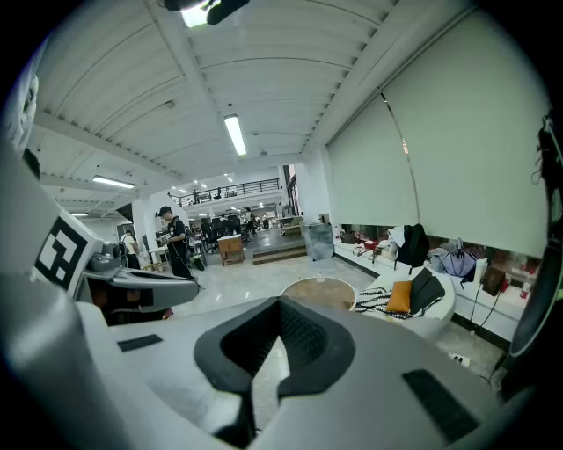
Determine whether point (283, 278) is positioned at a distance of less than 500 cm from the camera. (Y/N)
Y
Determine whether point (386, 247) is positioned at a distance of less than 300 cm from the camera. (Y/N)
Y
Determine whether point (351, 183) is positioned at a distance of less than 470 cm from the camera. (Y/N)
Y
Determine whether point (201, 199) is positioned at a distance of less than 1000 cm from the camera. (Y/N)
Y
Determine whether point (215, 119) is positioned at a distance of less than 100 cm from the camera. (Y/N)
N
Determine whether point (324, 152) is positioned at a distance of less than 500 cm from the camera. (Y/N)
Y
